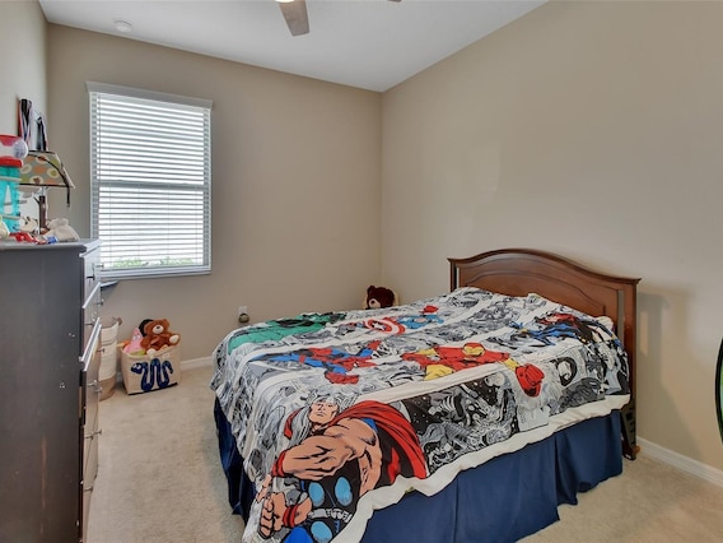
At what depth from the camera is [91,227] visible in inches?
129

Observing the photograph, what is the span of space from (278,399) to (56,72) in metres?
3.31

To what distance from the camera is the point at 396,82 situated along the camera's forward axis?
4.27 meters

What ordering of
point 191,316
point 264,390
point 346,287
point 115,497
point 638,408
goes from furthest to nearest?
1. point 346,287
2. point 191,316
3. point 638,408
4. point 115,497
5. point 264,390

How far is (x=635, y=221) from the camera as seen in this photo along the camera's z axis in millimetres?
2331

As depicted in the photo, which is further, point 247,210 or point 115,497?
point 247,210

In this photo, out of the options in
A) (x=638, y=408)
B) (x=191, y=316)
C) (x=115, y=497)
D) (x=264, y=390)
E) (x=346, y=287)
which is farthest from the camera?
(x=346, y=287)

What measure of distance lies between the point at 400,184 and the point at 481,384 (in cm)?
311

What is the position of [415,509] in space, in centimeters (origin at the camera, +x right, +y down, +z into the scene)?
(19, 85, 140)

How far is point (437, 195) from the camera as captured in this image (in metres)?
3.86

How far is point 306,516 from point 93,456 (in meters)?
1.42

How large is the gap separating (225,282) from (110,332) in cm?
107

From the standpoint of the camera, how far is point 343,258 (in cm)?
451

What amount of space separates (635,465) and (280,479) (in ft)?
6.96

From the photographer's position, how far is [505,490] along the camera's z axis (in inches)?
65.2

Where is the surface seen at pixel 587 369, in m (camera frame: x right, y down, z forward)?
(1.15, 0.50, 1.98)

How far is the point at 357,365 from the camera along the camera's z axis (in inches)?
72.6

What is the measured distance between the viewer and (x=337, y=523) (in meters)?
1.16

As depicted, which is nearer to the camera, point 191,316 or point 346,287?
point 191,316

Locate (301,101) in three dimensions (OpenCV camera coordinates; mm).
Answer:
(-632, -1785, 4108)

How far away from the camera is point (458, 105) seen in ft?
11.6

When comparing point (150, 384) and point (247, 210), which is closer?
point (150, 384)

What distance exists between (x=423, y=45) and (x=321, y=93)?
1.27 metres
